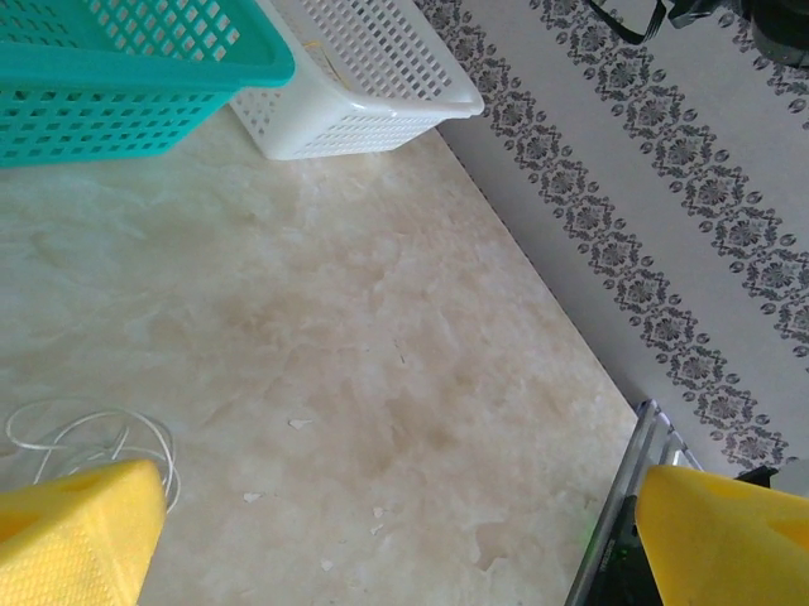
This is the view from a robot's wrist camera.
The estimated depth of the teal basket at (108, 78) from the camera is 0.196 meters.
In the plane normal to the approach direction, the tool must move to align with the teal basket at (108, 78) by 0.117 meters to the left and 0.068 meters up.
